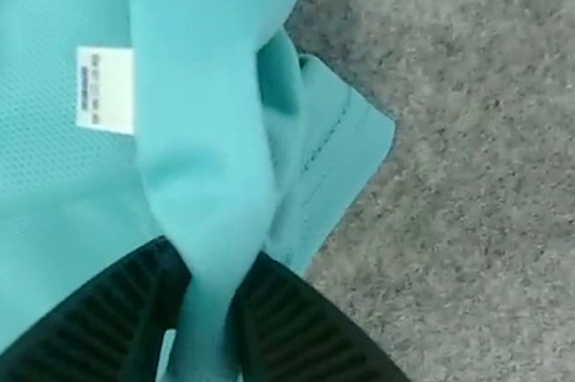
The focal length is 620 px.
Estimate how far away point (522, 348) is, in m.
0.20
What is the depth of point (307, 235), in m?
0.15
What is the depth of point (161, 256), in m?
0.12
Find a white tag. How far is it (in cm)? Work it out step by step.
Location: (105, 87)
Opposite edges: (105, 47), (105, 131)
Span in the image = 131 - 47 = 84 px
Actual span ≈ 1.8 cm
Distance from the camera = focal length · actual span / span in the image = 620 · 1.8 / 84 = 13.3 cm
